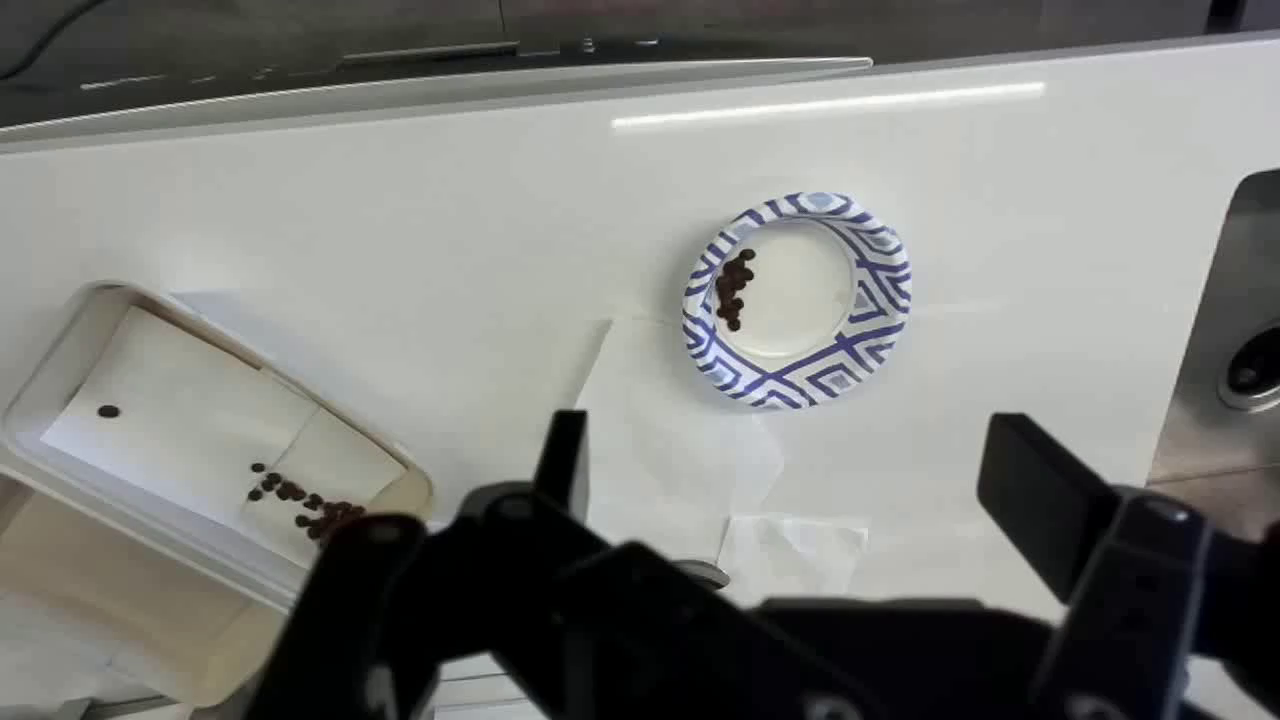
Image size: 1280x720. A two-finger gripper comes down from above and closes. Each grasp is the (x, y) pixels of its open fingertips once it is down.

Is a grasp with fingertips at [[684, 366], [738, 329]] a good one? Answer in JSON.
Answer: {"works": true}

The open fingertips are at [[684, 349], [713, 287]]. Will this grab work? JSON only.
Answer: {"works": false, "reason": "finger_hits_object"}

